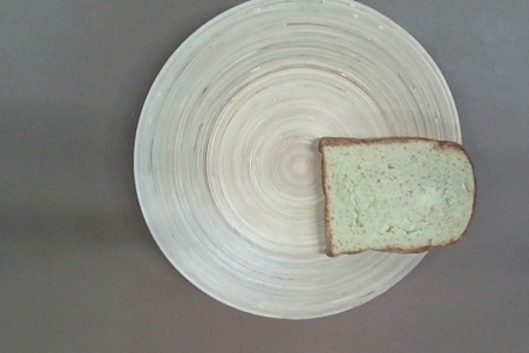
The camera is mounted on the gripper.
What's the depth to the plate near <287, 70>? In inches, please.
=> 16.2 in.
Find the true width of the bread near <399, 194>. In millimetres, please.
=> 140 mm.
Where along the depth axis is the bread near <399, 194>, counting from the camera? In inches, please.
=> 16.9 in.
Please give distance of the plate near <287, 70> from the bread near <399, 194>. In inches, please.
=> 6.0 in.
